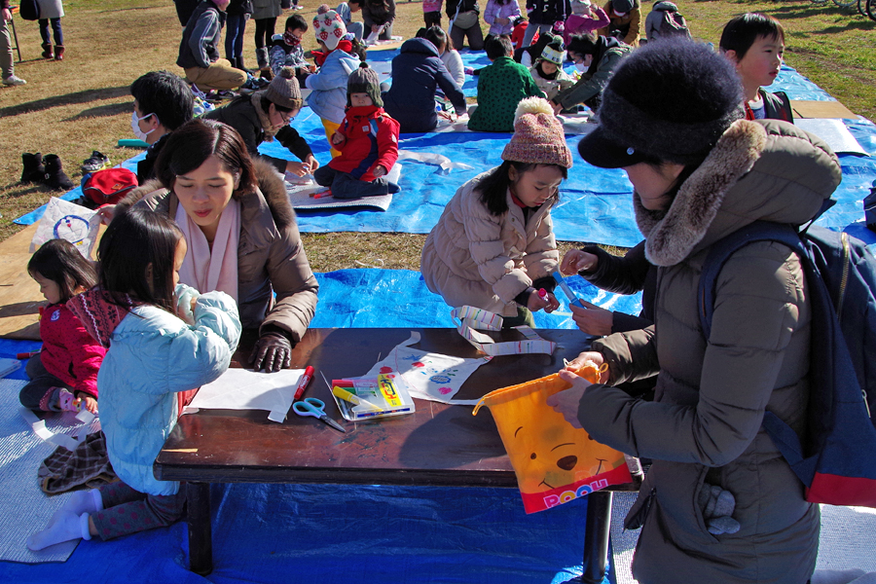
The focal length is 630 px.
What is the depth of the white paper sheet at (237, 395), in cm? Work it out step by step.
Edges: (185, 411), (303, 370)
Physical size across the view ≈ 40.2 cm
Size in the image = √((303 − 185)² + (411 − 370)²) = 125 px
Distance = focal length × physical size ÷ size in the image = 630 × 40.2 ÷ 125 = 202.6 cm
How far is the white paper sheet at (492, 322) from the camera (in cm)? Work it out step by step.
Edges: (451, 311), (553, 352)
Physical size across the view ≈ 40.9 cm
Size in the image = √((553 − 451)² + (352 − 311)²) = 110 px
Distance = focal length × physical size ÷ size in the image = 630 × 40.9 ÷ 110 = 234.2 cm
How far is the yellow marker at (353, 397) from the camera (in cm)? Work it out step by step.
Edges: (331, 388), (381, 410)
Physical size across the view ≈ 17.2 cm
Size in the image = √((381 − 331)² + (410 − 388)²) = 55 px
Distance = focal length × physical size ÷ size in the image = 630 × 17.2 ÷ 55 = 197.0 cm
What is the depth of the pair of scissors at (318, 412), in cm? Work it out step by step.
Edges: (292, 407), (343, 427)
Physical size across the view ≈ 17.0 cm
Size in the image = √((343 − 292)² + (427 − 407)²) = 55 px
Distance = focal length × physical size ÷ size in the image = 630 × 17.0 ÷ 55 = 194.7 cm
